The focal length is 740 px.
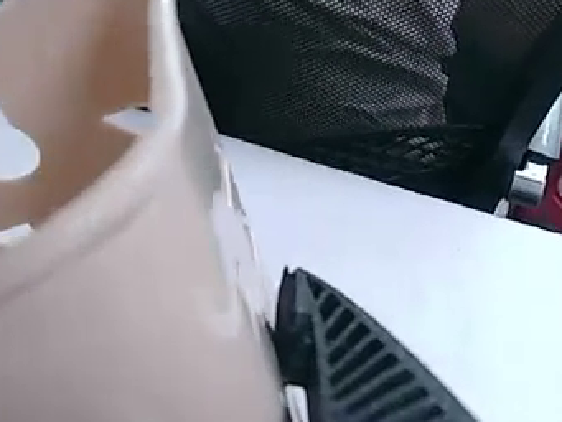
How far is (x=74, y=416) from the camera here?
8.8 cm

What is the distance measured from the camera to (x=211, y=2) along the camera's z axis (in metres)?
0.59

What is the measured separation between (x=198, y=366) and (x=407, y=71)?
1.745 feet

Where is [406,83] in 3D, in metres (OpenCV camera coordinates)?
(0.104, -0.106, 0.609)

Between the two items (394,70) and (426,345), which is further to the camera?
(394,70)

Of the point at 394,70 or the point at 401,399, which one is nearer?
the point at 401,399

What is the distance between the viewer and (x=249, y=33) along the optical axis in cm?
59.7

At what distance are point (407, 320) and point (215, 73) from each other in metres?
0.35

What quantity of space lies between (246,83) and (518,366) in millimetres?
368

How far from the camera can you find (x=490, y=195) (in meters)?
0.68

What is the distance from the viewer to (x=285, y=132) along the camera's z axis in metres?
0.65

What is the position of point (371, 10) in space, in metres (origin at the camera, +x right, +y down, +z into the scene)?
(0.068, -0.151, 0.555)

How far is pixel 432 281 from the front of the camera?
14.75 inches

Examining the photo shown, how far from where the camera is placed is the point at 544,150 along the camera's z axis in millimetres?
678

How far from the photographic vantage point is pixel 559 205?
1333 mm

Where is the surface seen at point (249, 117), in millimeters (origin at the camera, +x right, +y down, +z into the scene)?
(-28, -83, 656)

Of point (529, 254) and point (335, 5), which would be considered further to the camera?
point (335, 5)

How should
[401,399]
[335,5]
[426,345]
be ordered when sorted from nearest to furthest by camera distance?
1. [401,399]
2. [426,345]
3. [335,5]

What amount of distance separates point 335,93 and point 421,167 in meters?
0.12

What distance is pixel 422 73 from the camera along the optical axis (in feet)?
1.99

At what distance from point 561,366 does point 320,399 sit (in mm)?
280

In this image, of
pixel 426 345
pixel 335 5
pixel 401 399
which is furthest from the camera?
pixel 335 5
